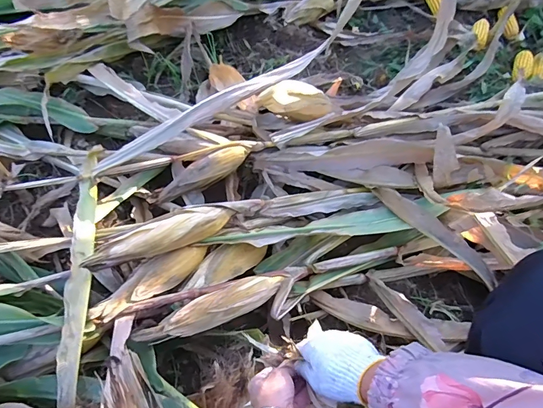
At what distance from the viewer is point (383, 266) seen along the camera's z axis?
780mm

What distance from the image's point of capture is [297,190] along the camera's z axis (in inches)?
35.24

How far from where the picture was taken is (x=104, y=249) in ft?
2.18

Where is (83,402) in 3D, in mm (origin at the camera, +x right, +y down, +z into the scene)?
(-280, 297, 562)

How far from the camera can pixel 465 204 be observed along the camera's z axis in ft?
2.01

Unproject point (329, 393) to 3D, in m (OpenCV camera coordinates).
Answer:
(0.067, 0.218, 0.430)

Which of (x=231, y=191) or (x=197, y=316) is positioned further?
(x=231, y=191)

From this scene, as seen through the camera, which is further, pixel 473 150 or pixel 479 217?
pixel 473 150

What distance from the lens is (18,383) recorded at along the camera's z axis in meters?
0.61

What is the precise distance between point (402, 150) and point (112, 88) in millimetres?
699

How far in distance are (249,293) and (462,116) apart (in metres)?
0.66

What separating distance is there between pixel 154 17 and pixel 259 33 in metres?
0.34

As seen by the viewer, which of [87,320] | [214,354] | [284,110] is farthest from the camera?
[284,110]

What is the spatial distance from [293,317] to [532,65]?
112.5cm

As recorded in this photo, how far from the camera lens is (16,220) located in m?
0.93

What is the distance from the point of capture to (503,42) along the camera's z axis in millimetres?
1373

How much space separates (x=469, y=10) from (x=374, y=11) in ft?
1.09

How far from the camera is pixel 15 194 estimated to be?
0.93 metres

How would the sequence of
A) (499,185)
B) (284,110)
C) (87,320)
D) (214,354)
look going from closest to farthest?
(87,320)
(214,354)
(499,185)
(284,110)

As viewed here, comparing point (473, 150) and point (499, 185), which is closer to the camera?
point (499, 185)

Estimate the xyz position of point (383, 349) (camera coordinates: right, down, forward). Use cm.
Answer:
(20.5, 26.5, 68.4)

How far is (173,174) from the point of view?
943 mm

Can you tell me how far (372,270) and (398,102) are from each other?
47.9 centimetres
